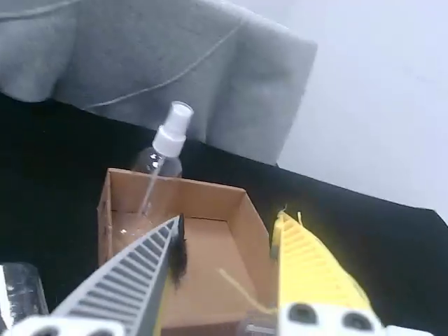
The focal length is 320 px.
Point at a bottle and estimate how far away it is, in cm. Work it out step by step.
Pixel: (159, 160)
Opposite edges: (146, 148), (181, 170)
Span in pixels = sqrt((181 - 146)**2 + (170 - 148)**2) = 41 px
Real span ~ 3.7 cm
Depth = focal length * real span / span in pixels = 320 * 3.7 / 41 = 28.9 cm
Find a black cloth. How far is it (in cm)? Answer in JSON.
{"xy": [58, 148], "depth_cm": 37.5}
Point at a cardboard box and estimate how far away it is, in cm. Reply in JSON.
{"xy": [226, 234], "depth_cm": 37.9}
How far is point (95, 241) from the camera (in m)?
0.30
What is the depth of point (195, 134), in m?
0.52
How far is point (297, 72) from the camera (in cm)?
51.9
